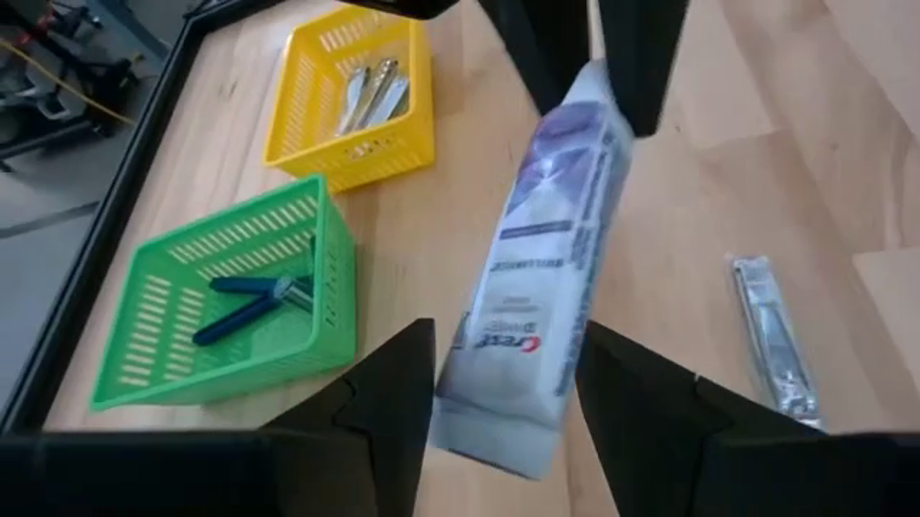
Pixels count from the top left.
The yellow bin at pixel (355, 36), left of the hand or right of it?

left

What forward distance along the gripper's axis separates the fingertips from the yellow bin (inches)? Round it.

13

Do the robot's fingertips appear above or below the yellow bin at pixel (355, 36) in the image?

below

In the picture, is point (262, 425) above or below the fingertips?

below

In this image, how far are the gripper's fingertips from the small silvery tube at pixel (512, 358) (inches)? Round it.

1

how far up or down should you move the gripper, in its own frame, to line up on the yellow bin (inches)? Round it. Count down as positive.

-4

